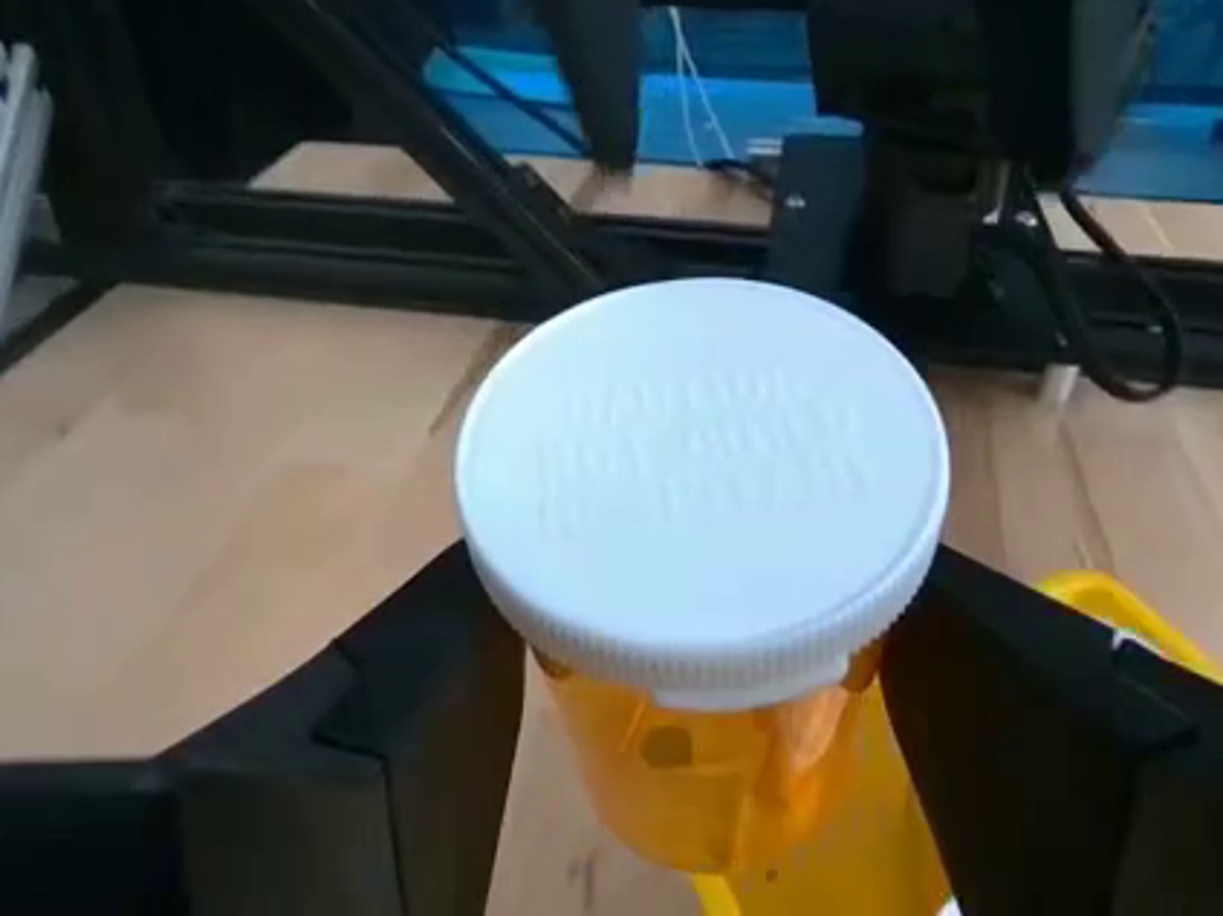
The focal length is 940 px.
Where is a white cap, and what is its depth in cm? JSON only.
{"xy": [704, 466], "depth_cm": 8.1}
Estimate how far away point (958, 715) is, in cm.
8.2
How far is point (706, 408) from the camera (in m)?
0.085
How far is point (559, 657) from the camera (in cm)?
7.6
